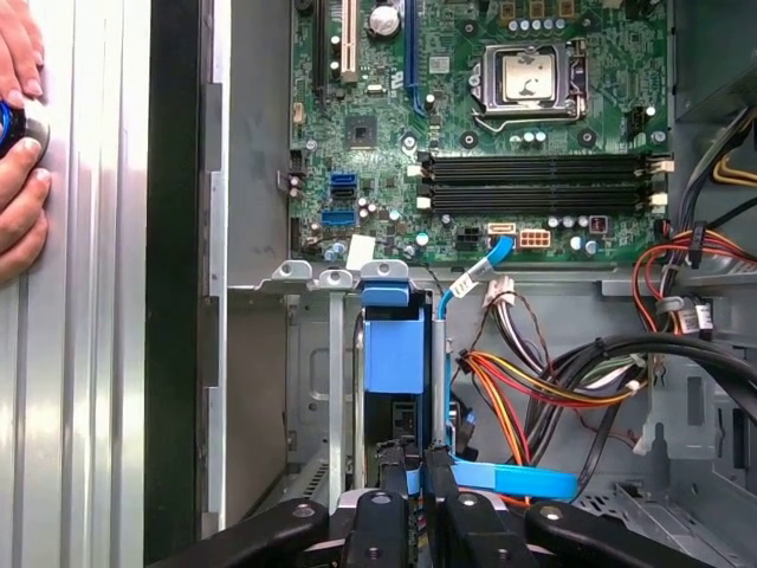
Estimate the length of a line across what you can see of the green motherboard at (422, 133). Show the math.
Real size ~ 24.7 cm
Edges: (291, 133), (667, 133)
Apparent size = 667 - 291 = 376 px
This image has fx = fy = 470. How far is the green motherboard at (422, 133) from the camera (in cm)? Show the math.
Distance from the camera = focal length * real size / apparent size = 470 * 24.7 / 376 = 30.9 cm
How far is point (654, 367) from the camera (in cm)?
25.6
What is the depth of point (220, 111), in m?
0.169
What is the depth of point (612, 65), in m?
0.302
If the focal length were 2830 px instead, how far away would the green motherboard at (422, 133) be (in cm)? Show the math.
Distance from the camera = focal length * real size / apparent size = 2830 * 24.7 / 376 = 185.9 cm
